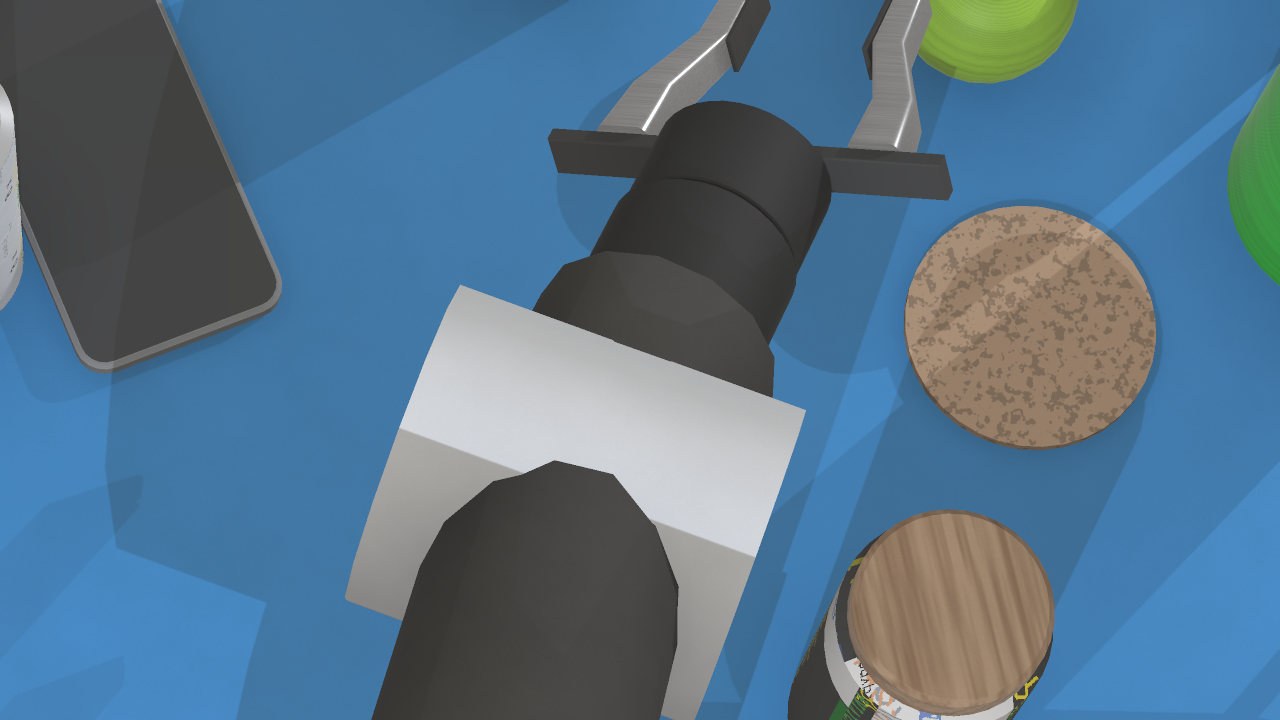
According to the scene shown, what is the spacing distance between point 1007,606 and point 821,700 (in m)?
0.09

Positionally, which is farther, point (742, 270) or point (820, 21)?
point (820, 21)

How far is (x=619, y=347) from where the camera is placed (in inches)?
57.00

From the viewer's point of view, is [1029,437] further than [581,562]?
Yes

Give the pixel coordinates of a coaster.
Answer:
[1029,328]

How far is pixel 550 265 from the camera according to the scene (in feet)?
5.55

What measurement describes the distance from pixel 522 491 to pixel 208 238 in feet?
1.01

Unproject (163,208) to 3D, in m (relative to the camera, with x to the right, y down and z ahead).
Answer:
(-0.162, -0.051, 1.676)

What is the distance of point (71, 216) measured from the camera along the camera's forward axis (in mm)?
1672

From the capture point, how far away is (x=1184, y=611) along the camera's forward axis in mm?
1675

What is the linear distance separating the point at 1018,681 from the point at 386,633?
242 mm

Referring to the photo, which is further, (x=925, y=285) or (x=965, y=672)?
(x=925, y=285)

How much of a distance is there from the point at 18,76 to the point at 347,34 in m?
0.12

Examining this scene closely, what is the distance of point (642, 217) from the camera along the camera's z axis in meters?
1.50

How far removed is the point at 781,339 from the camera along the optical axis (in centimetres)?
169.2

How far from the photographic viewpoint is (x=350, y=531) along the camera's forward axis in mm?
1656

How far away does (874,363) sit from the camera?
66.62 inches

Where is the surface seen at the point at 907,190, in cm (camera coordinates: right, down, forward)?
(8.3, -5.3, 153.6)
